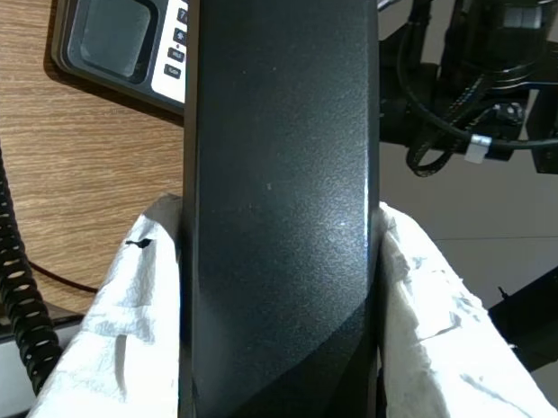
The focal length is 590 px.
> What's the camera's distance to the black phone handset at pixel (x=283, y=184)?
Around 9.5 cm.
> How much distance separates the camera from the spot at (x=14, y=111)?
It's roughly 37.1 cm from the lens.
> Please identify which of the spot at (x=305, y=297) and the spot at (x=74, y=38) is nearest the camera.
The spot at (x=305, y=297) is in front.
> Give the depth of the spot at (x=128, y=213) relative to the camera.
Approximately 43.8 cm.
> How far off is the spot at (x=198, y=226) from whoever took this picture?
It's 9.3 cm away.
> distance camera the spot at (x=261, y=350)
I'd estimate 9.2 cm.
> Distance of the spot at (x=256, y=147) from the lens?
That's 9.5 cm.
